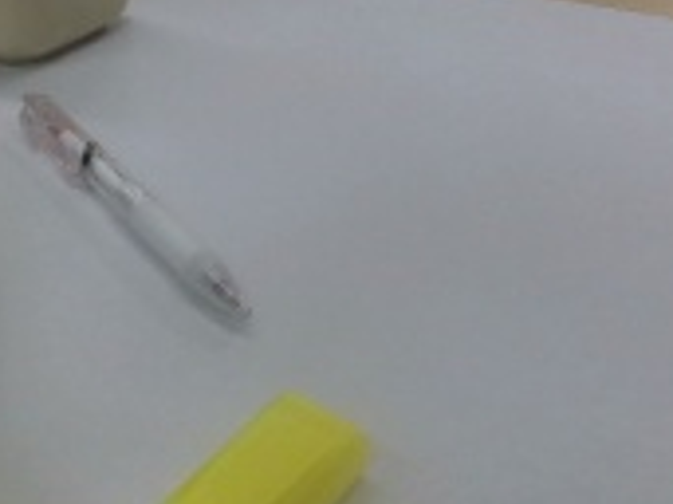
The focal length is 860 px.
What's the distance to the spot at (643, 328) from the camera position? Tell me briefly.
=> 229 mm or so.
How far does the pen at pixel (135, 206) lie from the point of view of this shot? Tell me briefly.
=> It's about 253 mm away.
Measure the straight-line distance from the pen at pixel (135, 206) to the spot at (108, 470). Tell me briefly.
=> ~95 mm
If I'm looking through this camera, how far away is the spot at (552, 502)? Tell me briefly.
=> Depth: 183 mm.
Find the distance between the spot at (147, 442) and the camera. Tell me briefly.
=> Somewhere near 187 mm.
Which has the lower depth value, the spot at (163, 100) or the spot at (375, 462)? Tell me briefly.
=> Looks like the spot at (375, 462).
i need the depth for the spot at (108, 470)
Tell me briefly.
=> Somewhere near 180 mm.
